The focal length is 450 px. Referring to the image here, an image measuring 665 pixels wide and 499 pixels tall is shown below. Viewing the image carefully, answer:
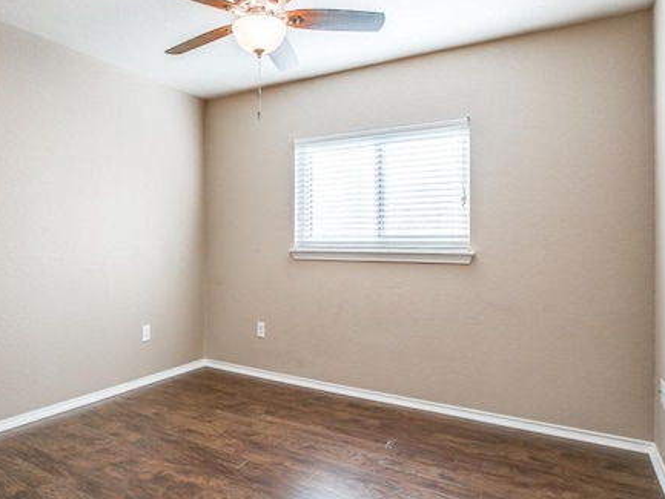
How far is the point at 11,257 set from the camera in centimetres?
253

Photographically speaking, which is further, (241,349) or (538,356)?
(241,349)

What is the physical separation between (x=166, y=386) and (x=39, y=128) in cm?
205

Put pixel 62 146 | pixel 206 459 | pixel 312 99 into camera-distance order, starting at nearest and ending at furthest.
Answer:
pixel 206 459, pixel 62 146, pixel 312 99

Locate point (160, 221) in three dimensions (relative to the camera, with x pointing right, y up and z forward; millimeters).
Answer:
(-1402, 226, 3525)

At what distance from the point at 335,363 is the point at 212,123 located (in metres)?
2.30

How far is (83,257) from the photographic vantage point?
2.94 m

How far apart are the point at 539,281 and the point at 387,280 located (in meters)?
0.93

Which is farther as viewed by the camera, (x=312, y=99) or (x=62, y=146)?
(x=312, y=99)

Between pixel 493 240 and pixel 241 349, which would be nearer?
pixel 493 240

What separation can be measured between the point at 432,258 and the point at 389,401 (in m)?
1.03

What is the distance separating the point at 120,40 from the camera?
268cm

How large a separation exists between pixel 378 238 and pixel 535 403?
4.50ft

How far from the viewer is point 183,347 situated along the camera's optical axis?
3.77 m

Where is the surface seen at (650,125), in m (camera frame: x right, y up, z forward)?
(1.66, 0.66, 2.53)

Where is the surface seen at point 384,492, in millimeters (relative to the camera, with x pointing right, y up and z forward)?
(218, -1067, 2080)

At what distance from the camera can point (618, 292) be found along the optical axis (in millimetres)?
2624

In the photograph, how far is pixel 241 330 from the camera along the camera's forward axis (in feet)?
12.5

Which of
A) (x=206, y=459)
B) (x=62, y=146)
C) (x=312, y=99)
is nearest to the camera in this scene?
(x=206, y=459)

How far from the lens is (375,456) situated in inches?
95.1

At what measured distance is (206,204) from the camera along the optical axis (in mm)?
3950

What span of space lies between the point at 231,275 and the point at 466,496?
8.01 ft

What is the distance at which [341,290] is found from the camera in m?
3.39
